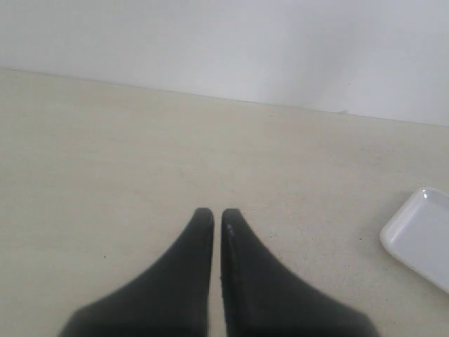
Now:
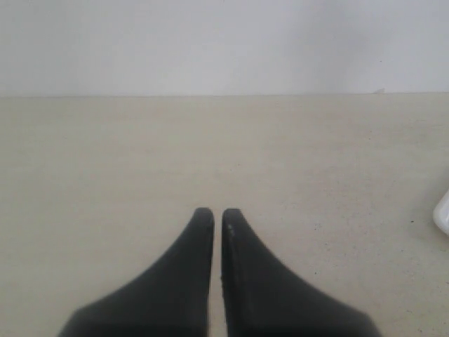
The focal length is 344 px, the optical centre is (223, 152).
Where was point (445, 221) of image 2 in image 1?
[391, 241]
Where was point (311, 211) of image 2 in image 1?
[269, 219]
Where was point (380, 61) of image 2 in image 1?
[348, 83]
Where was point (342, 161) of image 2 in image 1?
[302, 174]
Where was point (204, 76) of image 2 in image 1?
[178, 72]
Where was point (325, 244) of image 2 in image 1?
[279, 253]
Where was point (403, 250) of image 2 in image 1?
[349, 266]
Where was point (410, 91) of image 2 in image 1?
[371, 116]
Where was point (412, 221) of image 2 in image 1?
[360, 238]
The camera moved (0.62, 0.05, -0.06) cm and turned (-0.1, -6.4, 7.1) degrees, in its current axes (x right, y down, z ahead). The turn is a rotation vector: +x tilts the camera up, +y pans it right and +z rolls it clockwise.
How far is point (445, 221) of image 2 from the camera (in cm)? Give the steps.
Match in image 1: (391, 241)
Lens distortion: small
Without the rotation = (391, 241) rotated by (0.1, 6.4, -7.1) degrees = (452, 221)
Shift in x = 452 − 445 = 7 px, too small to triangulate
Depth ≈ 37.6 cm
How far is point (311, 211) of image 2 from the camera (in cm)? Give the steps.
Match in image 1: (269, 219)
Lens distortion: small
Without the rotation = (269, 219) rotated by (0.1, 6.4, -7.1) degrees = (317, 211)
Shift in x = 317 − 311 = 6 px, too small to triangulate
Depth ≈ 39.5 cm
